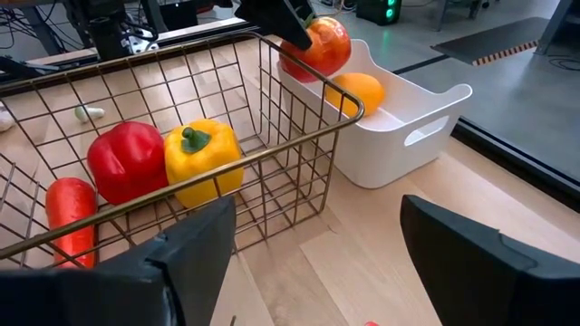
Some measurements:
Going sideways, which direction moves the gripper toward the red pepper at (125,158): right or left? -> left
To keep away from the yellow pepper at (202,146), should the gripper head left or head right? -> right
